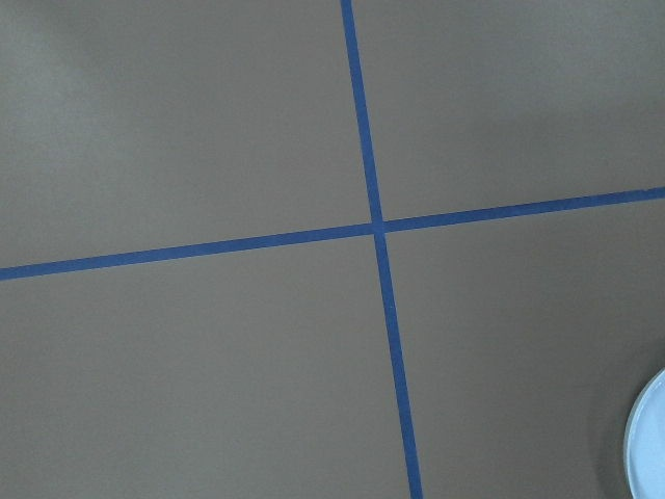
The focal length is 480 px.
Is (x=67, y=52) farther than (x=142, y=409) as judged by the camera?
Yes

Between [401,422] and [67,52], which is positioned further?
[67,52]

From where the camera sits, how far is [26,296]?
0.416 metres

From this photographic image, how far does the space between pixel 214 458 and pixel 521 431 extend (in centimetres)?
25.6

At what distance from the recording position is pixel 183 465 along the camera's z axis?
0.402 metres

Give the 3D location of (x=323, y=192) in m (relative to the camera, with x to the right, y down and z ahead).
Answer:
(-0.008, -0.051, 0.421)

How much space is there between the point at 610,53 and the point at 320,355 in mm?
370

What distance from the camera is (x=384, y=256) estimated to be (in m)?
0.416

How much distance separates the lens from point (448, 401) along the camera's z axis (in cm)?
40.4

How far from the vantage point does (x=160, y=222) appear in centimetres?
42.1

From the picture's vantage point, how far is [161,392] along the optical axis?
16.05 inches

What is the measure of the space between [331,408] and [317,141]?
0.229 metres

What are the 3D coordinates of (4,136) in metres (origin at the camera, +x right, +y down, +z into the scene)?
(-0.294, -0.103, 0.430)

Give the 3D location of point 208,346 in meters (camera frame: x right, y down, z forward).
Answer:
(-0.106, 0.081, 0.411)

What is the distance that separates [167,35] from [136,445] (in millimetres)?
360

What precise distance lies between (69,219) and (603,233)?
464 millimetres

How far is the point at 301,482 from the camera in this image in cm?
39.9

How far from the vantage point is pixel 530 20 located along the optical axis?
432 mm

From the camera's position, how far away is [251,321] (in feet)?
1.352

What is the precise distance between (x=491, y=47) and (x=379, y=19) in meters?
0.103

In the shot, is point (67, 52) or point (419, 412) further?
point (67, 52)
